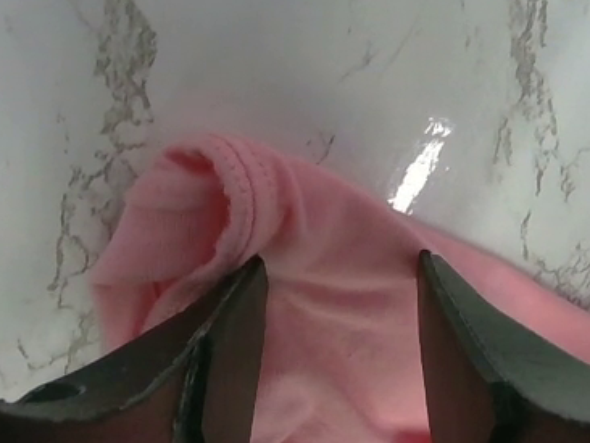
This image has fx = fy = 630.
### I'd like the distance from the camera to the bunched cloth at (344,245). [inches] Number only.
5.8

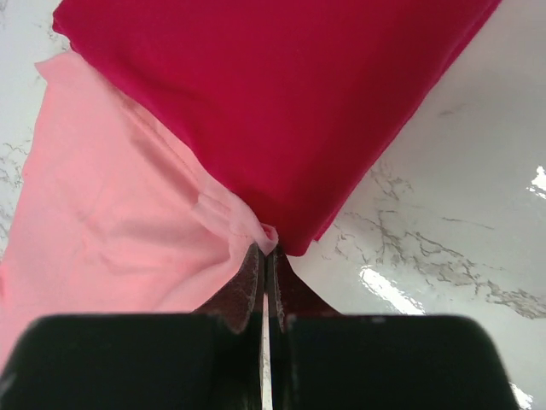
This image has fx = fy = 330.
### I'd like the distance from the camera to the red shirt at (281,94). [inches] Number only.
5.7

